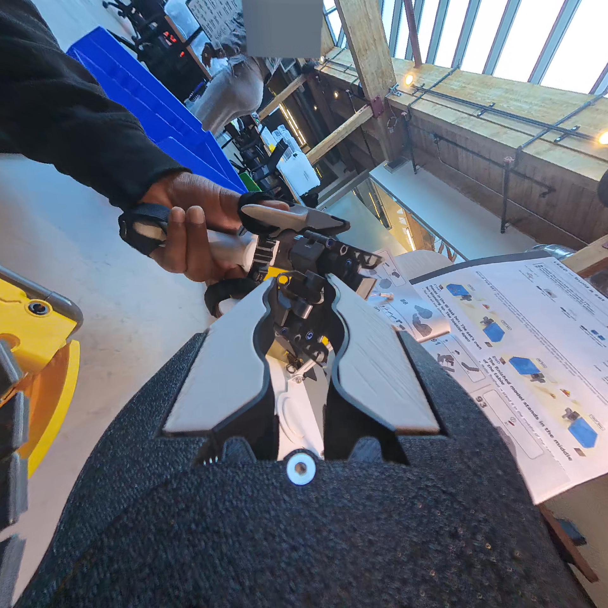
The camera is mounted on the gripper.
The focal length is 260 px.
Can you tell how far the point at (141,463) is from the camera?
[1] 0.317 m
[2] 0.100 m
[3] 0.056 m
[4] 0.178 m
[3] 0.056 m
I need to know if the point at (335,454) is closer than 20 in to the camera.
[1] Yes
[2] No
[1] Yes
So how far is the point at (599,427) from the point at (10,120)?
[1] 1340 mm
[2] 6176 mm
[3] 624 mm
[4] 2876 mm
[3] 624 mm
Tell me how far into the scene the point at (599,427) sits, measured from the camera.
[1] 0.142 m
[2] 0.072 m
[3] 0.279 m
[3] 0.279 m
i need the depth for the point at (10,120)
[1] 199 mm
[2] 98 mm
[1] 199 mm
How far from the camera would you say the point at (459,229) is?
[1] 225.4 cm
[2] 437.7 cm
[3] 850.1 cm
[2] 437.7 cm
